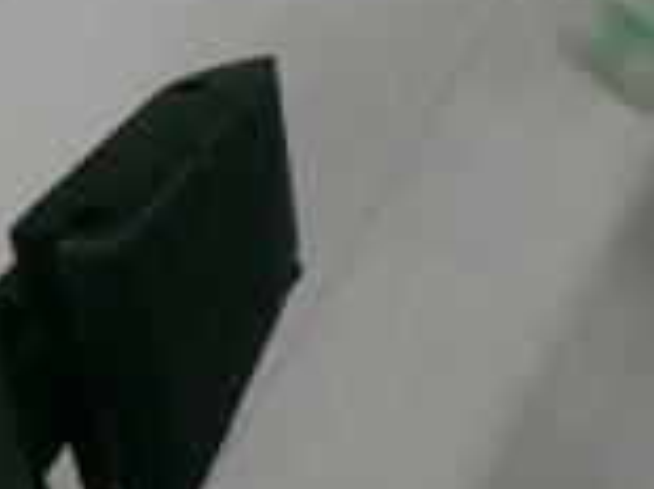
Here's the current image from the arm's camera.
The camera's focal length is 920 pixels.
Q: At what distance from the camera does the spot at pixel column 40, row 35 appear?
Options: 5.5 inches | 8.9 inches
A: 8.9 inches
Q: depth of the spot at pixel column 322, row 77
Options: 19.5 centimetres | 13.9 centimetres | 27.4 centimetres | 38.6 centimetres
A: 19.5 centimetres
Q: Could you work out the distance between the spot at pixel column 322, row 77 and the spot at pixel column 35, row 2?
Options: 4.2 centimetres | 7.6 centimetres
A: 7.6 centimetres
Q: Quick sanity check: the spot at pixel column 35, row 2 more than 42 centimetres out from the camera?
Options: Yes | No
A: No
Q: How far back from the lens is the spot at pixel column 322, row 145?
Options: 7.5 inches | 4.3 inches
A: 7.5 inches
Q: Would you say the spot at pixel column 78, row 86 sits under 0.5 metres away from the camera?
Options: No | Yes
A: Yes
